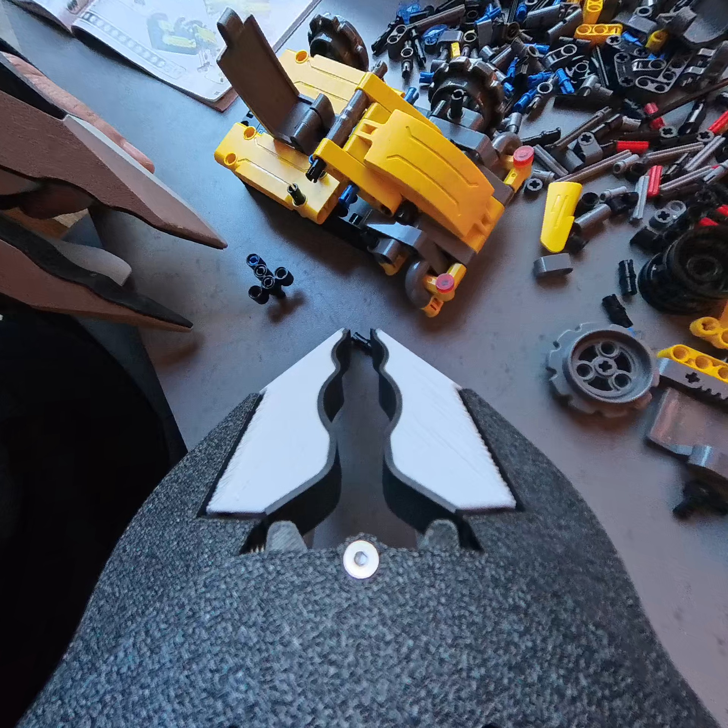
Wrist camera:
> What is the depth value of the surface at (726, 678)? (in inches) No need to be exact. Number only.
4
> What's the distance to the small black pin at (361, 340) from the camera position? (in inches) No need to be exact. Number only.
6
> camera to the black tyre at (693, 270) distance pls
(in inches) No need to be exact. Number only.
5
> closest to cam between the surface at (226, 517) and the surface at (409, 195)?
surface at (226, 517)
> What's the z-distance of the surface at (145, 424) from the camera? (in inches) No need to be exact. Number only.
10
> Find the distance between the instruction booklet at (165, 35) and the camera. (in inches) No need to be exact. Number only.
9
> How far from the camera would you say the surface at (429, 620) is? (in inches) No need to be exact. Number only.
2
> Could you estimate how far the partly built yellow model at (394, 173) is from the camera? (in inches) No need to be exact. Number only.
5
